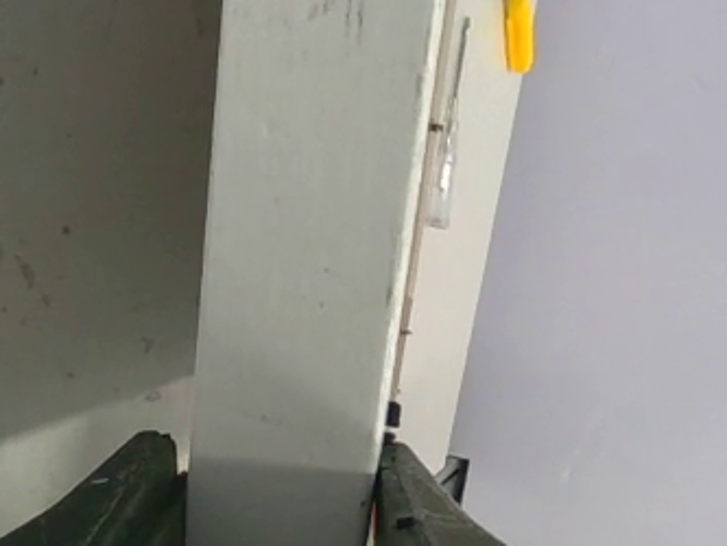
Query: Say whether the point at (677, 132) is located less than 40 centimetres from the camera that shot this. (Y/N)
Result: N
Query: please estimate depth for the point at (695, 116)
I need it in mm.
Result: 808 millimetres
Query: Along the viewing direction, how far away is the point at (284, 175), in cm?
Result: 11.6 centimetres
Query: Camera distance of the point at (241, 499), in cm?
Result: 12.5 centimetres
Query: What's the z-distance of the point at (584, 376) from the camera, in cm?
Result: 85.3 centimetres
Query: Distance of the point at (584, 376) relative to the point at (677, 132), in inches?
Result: 8.8 inches
